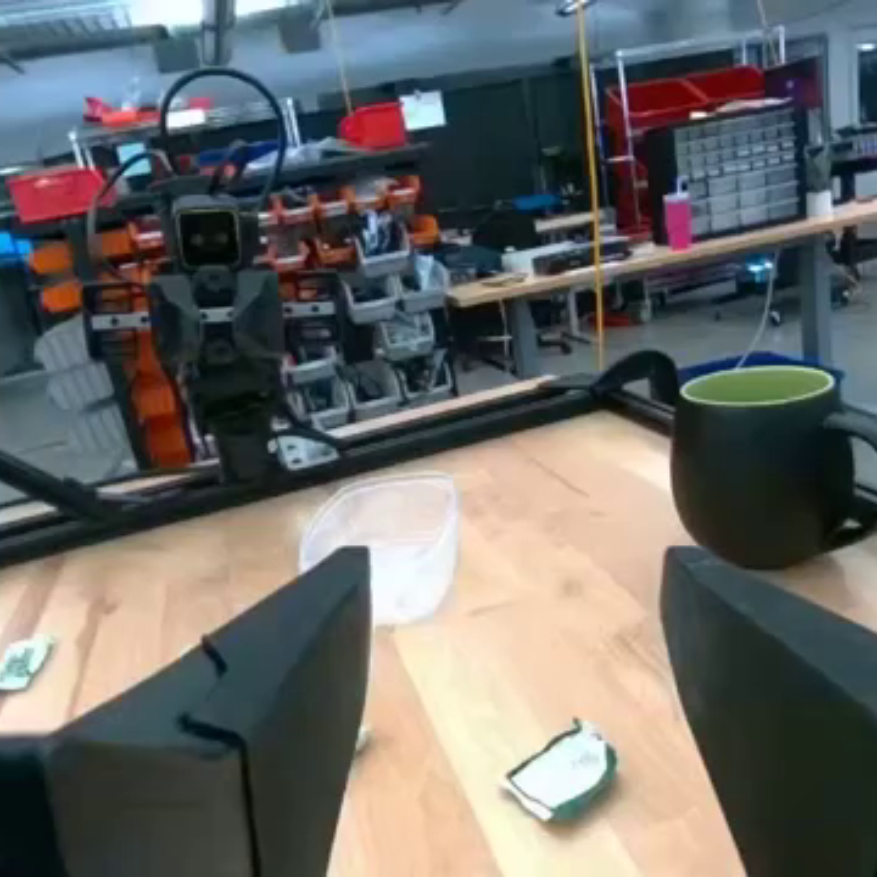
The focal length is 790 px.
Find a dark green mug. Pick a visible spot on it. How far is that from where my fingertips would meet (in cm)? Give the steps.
Where the fingertips would meet: pixel (514, 577), depth ≈ 10.9 cm
Dark green mug: pixel (766, 429), depth ≈ 42.3 cm
Forward = object depth − fingertip depth = 42.3 − 10.9 = 31.4 cm
Right of the fingertips ≈ 16.6 cm
Down from the fingertips ≈ -2.6 cm
Distance = √(forward² + right² + down²) = √(31.4² + 16.6² + (-2.6)²) = 35.6 cm
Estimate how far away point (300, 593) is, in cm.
8.9
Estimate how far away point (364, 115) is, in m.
2.308
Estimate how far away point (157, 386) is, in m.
2.565
